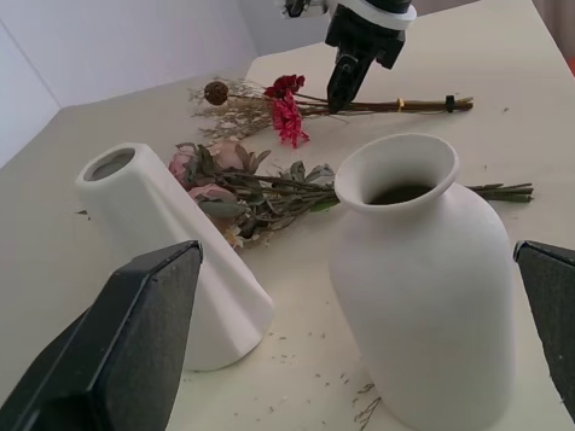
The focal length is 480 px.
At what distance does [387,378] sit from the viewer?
0.634 ft

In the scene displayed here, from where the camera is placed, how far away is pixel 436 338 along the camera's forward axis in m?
0.171

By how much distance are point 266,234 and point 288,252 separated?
2.5 cm

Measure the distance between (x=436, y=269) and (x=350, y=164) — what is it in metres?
0.053

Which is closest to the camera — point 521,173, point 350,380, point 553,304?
point 553,304

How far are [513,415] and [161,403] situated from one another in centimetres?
17.8

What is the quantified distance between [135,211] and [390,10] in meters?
0.255

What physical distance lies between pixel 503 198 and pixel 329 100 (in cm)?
19.5

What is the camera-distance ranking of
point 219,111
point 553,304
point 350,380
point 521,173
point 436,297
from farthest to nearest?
point 219,111 > point 521,173 > point 350,380 > point 436,297 > point 553,304

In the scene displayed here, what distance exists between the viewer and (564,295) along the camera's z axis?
8.2cm

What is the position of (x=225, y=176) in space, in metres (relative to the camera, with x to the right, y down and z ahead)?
(-0.045, -0.028, 0.352)

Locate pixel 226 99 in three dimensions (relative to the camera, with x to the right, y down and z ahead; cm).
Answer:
(-5.7, -10.9, 45.4)

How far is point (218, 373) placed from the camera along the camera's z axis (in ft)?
0.900

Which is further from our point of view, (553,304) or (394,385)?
(394,385)

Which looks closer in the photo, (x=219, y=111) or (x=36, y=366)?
(x=36, y=366)

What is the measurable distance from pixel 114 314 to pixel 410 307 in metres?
0.122

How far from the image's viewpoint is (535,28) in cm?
49.4

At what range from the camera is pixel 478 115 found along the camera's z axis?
41.0cm

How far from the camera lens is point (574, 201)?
29.1 centimetres

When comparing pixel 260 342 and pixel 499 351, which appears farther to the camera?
pixel 260 342

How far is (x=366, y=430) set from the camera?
218mm

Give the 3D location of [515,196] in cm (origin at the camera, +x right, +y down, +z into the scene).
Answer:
(14.7, -1.2, 29.9)

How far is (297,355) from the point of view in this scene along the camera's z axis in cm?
26.4
